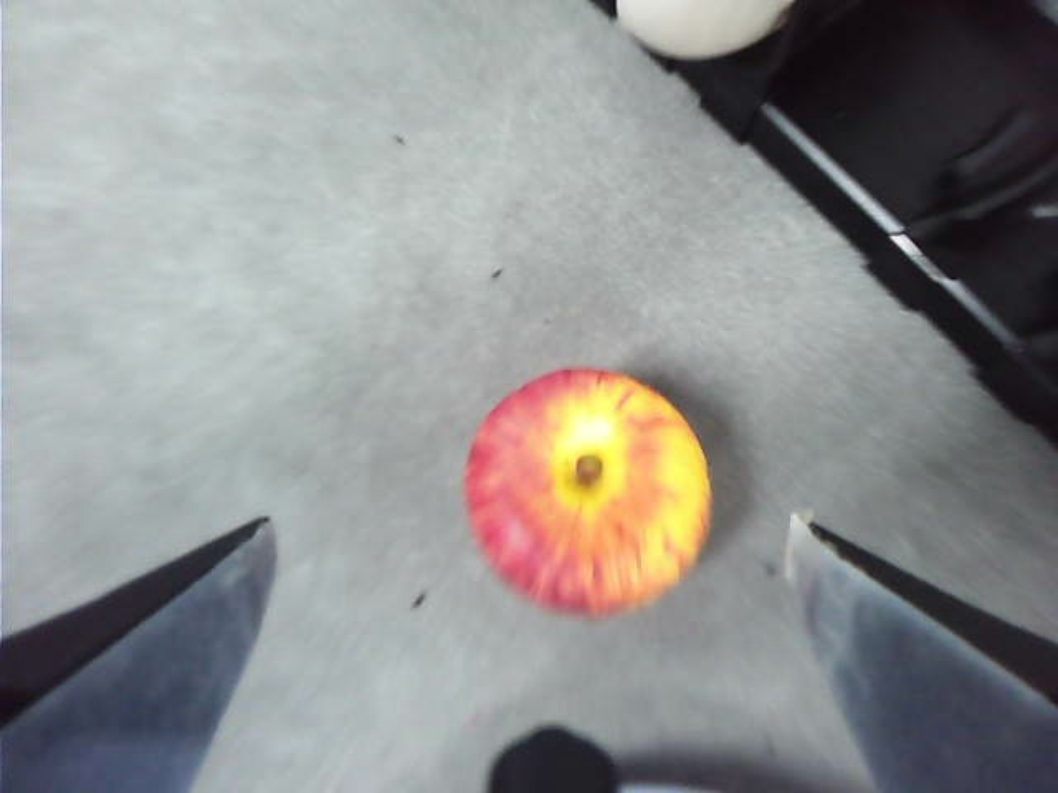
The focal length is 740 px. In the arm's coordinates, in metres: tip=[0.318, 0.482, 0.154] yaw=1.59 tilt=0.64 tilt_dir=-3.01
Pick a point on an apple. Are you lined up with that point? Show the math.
Apple: pixel (590, 489)
Spot straight below the gripper: (561, 556)
Offset right in the image ≈ 0.008 m
Offset up in the image ≈ 0.018 m
Image right, in the arm's axes = (cos(yaw), sin(yaw)) = (cos(1.59), sin(1.59)) = (-0.019, 1.000)
Image up, in the arm's axes = (-sin(yaw), cos(yaw)) = (-1.000, -0.019)
Move = offset right * image right + offset up * image up = 0.008 * (-0.019, 1.000) + 0.018 * (-1.000, -0.019) = (-0.018, 0.008) m
Goal = tip + move = (0.318, 0.482) + (-0.018, 0.008) = (0.300, 0.490) m
Distance to move = sqrt((-0.018)^2 + 0.008^2) = 0.01970 m
Lined up (within 0.02 m)? 0.01970 < 0.02, so yes
